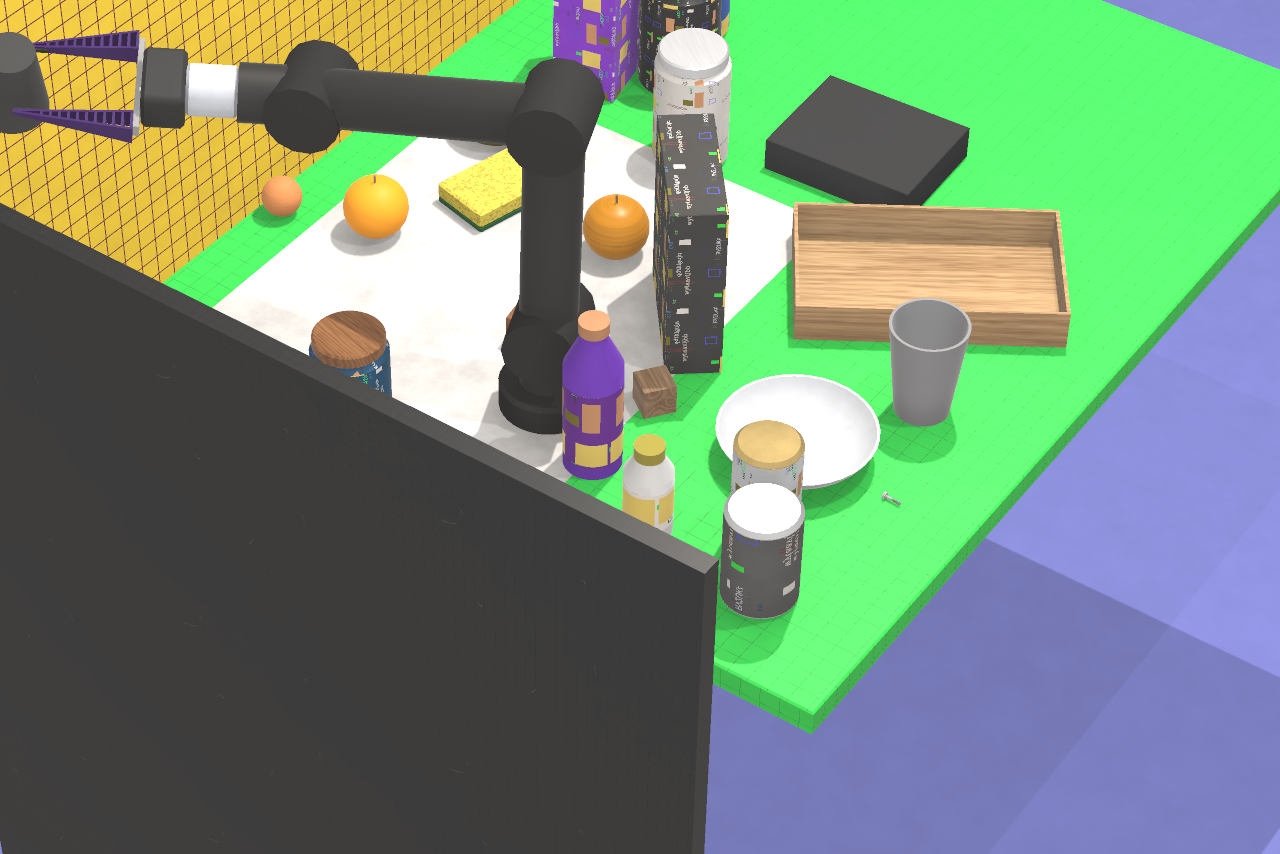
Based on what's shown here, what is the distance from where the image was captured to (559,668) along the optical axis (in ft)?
8.85

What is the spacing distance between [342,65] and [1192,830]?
5.154 ft

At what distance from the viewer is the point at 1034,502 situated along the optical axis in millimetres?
4405

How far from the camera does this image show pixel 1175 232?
133.75 inches

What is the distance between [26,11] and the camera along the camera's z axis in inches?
130.15

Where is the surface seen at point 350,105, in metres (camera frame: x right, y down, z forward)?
(-0.271, -0.301, 3.020)

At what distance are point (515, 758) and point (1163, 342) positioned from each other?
207.7 cm

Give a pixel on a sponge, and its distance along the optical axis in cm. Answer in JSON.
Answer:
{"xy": [485, 191], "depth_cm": 338.6}

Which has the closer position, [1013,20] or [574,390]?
[574,390]

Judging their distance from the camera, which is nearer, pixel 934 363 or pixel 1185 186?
pixel 934 363

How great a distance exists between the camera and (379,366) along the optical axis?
3045 mm

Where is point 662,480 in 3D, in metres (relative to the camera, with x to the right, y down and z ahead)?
(0.021, 0.050, 2.989)

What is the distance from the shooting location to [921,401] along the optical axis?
10.297 feet

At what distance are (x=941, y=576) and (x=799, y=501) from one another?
0.19 m

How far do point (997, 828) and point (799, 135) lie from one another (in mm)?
1004

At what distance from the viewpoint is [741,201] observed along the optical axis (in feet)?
11.22

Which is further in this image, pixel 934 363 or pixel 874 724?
pixel 874 724

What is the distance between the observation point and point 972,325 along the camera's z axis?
3240 millimetres

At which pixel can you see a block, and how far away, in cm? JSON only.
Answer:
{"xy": [654, 391], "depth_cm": 314.6}
